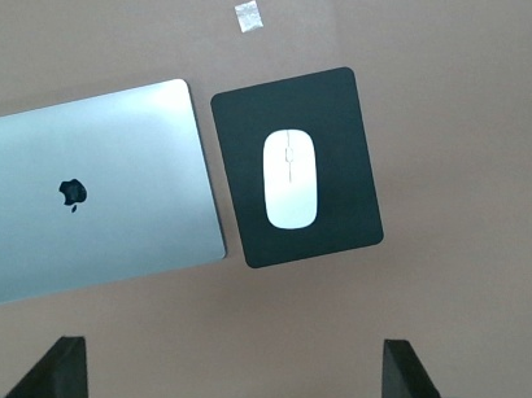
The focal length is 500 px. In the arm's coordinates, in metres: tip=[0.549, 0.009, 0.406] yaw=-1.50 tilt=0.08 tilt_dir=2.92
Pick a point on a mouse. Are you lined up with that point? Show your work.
Mouse: pixel (291, 182)
Spot straight below the gripper: (266, 158)
Gap right in the picture: about 0.027 m
Gap up in the picture: about -0.026 m
Picture right, in the arm's axes = (cos(yaw), sin(yaw)) = (cos(-1.50), sin(-1.50)) = (0.071, -0.997)
Picture up, in the arm's axes = (-sin(yaw), cos(yaw)) = (0.997, 0.071)
Move = gap right * picture right + gap up * picture up = 0.027 * (0.071, -0.997) + (-0.026) * (0.997, 0.071) = (-0.024, -0.029) m
Target = tip + move = (0.549, 0.009) + (-0.024, -0.029) = (0.525, -0.020) m
Length of the move = sqrt((-0.024)^2 + (-0.029)^2) = 0.038 m
Lined up (within 0.02 m)? 0.038 >= 0.02, so no
